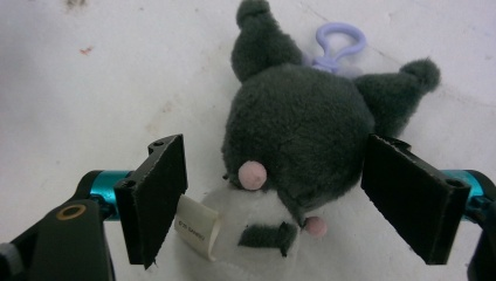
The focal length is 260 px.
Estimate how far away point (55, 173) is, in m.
0.17
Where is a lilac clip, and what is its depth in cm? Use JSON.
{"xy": [339, 38], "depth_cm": 14.6}
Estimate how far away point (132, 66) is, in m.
0.18
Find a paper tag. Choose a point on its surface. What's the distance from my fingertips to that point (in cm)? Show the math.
Where the fingertips would meet: pixel (267, 155), depth ≈ 11.2 cm
Paper tag: pixel (195, 225), depth ≈ 8.7 cm
Ahead = object depth - fingertip depth = 8.7 - 11.2 = -2.5 cm
Right of the fingertips ≈ -2.7 cm
Down from the fingertips ≈ 2.3 cm
Distance = sqrt(ahead^2 + right^2 + down^2) = sqrt((-2.5)^2 + (-2.7)^2 + 2.3^2) = 4.3 cm
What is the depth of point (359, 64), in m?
0.14
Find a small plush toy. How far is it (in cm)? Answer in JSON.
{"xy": [298, 135], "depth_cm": 8.8}
